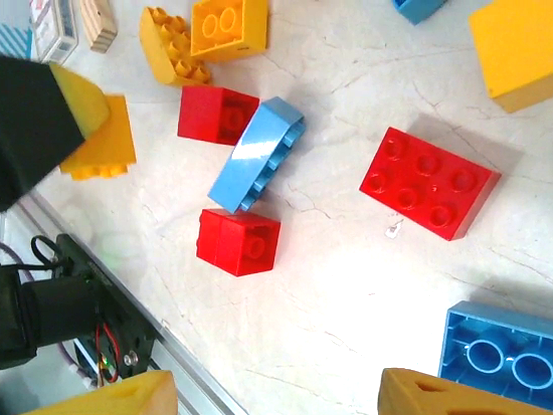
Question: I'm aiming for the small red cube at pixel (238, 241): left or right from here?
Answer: left

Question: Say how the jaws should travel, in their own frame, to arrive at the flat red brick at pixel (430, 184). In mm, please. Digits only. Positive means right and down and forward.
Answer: [65, -22, 91]

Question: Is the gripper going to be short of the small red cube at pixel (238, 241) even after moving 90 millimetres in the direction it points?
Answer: Yep.

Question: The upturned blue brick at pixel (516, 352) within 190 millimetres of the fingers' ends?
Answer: Yep.

